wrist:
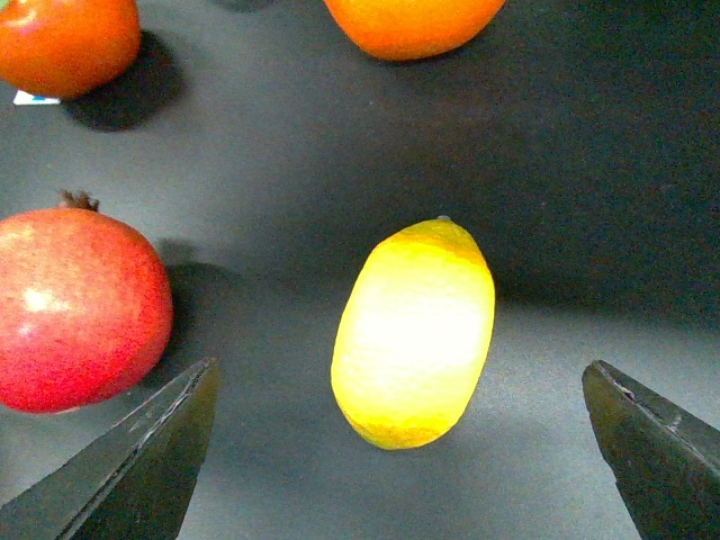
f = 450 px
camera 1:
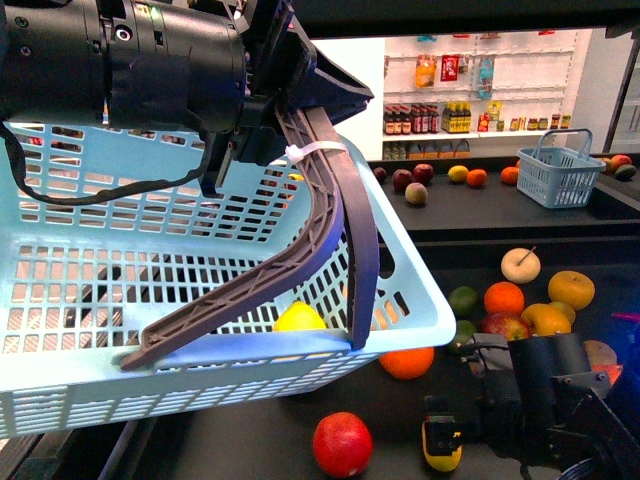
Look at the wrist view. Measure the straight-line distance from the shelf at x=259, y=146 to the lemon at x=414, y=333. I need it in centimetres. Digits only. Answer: 15.4
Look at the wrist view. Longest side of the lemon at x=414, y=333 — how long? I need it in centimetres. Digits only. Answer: 8.2
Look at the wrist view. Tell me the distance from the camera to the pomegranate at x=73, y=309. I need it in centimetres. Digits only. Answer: 14.7
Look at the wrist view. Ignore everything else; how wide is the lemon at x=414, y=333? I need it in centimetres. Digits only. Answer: 4.9
